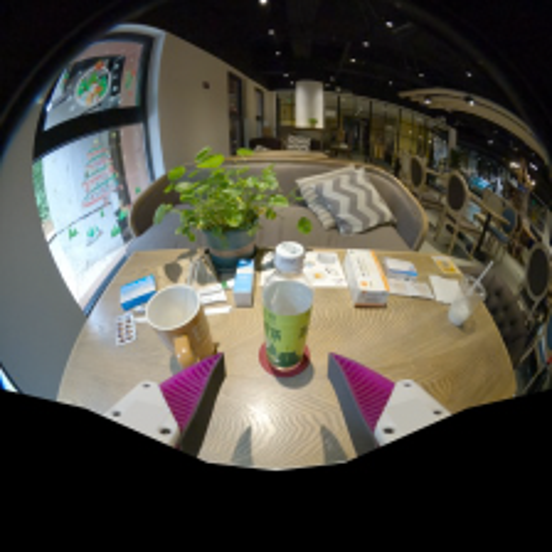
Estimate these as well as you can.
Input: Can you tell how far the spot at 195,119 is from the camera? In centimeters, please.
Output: I'd estimate 176.1 cm.
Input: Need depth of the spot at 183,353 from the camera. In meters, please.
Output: The depth is 0.243 m.
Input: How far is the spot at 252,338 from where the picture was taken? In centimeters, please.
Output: Its depth is about 39.0 cm.
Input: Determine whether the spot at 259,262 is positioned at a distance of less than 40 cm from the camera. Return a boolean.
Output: False
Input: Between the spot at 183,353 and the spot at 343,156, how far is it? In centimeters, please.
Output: I'd say 577.6 cm.
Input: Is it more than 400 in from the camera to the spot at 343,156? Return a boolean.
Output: False
